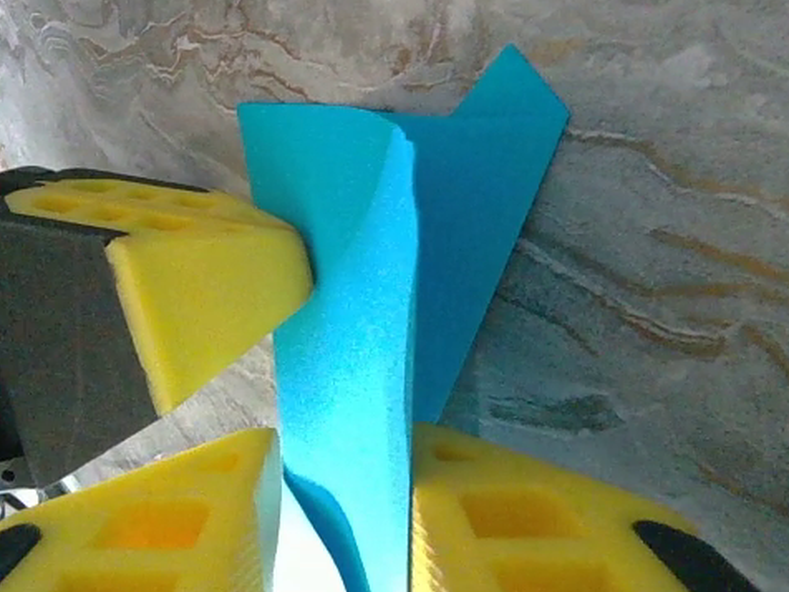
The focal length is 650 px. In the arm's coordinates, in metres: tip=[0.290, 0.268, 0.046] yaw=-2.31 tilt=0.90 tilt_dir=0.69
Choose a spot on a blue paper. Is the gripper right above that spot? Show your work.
Blue paper: at (410, 204)
Spot straight below the gripper: (462, 382)
Gap right in the image ≈ -0.005 m
Gap up in the image ≈ 0.033 m
Image right, in the arm's axes = (cos(yaw), sin(yaw)) = (cos(-2.31), sin(-2.31)) = (-0.674, -0.739)
Image up, in the arm's axes = (-sin(yaw), cos(yaw)) = (0.739, -0.674)
Move = gap right × image right + gap up × image up = -0.005 × (-0.674, -0.739) + 0.033 × (0.739, -0.674) = (0.028, -0.019) m
Target = tip + move = (0.290, 0.268) + (0.028, -0.019) = (0.318, 0.249) m
Distance to move = √(0.028² + (-0.019)²) = 0.034 m
Lined up (within 0.02 m)? 0.034 ≥ 0.02, so no
